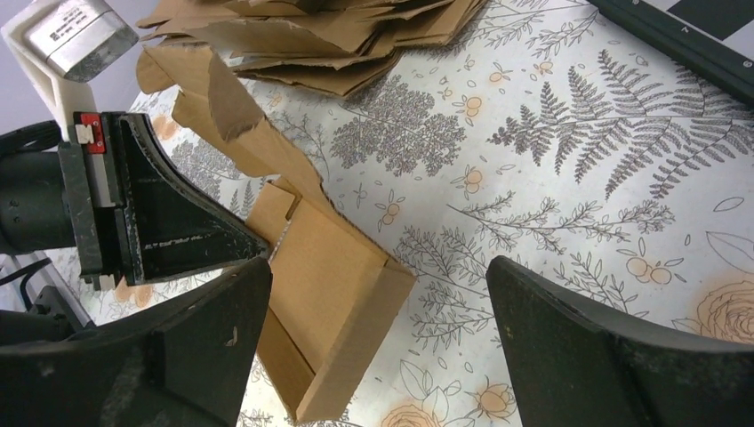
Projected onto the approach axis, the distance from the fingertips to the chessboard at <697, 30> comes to 12 centimetres.
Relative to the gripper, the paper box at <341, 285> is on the left.
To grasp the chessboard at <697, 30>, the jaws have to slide right.
